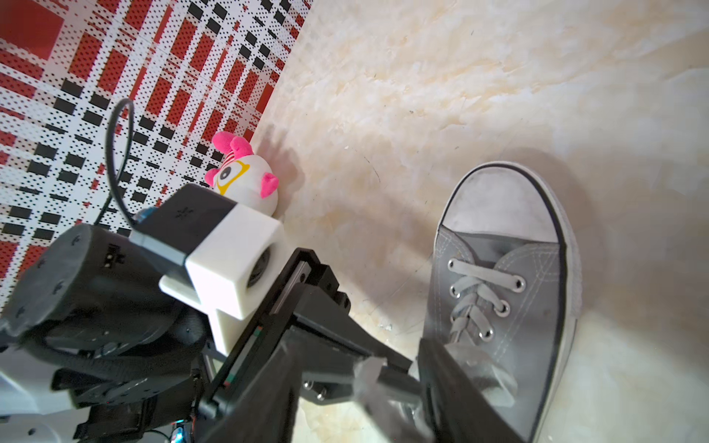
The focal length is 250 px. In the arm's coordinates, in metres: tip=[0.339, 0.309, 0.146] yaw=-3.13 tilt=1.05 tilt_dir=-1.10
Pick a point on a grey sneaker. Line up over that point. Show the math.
Grey sneaker: pixel (506, 274)
Where the gripper would land: (463, 351)
Offset right in the image ≈ 0.044 m
Offset up in the image ≈ 0.041 m
Image right, in the arm's axes = (cos(yaw), sin(yaw)) = (cos(-3.13), sin(-3.13)) = (-1.000, -0.012)
Image up, in the arm's axes = (-sin(yaw), cos(yaw)) = (0.012, -1.000)
Move = offset right · image right + offset up · image up = 0.044 · (-1.000, -0.012) + 0.041 · (0.012, -1.000) = (-0.044, -0.042) m
Goal = tip + move = (0.339, 0.309) + (-0.044, -0.042) = (0.295, 0.267) m
Distance to move = √((-0.044)² + (-0.042)²) = 0.061 m
Already lined up (within 0.02 m)? 0.061 ≥ 0.02, so no
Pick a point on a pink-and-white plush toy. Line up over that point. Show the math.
Pink-and-white plush toy: pixel (245, 180)
Where the gripper would land: (463, 351)
Offset right in the image ≈ -0.257 m
Offset up in the image ≈ 0.204 m
Image right, in the arm's axes = (cos(yaw), sin(yaw)) = (cos(-3.13), sin(-3.13)) = (-1.000, -0.012)
Image up, in the arm's axes = (-sin(yaw), cos(yaw)) = (0.012, -1.000)
Move = offset right · image right + offset up · image up = -0.257 · (-1.000, -0.012) + 0.204 · (0.012, -1.000) = (0.259, -0.201) m
Goal = tip + move = (0.339, 0.309) + (0.259, -0.201) = (0.598, 0.108) m
Distance to move = √(0.259² + (-0.201)²) = 0.328 m
Already lined up (within 0.02 m)? 0.328 ≥ 0.02, so no
